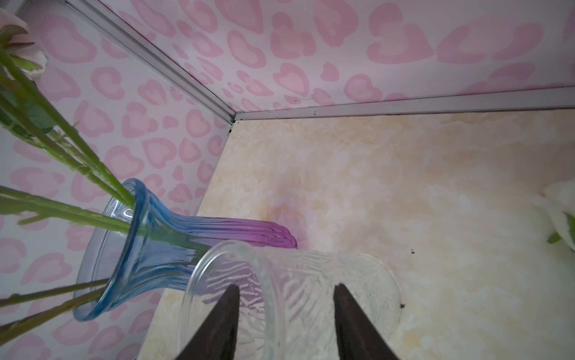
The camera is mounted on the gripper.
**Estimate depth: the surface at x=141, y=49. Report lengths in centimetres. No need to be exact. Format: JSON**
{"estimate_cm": 42}

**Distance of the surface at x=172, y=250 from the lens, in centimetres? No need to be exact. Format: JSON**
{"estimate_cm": 17}

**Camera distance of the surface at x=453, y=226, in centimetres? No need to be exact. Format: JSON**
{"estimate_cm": 21}

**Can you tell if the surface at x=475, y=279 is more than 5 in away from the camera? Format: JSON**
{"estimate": true}

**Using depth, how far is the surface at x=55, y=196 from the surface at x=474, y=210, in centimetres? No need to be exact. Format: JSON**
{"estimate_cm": 67}

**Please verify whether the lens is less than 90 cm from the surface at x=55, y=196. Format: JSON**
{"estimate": true}

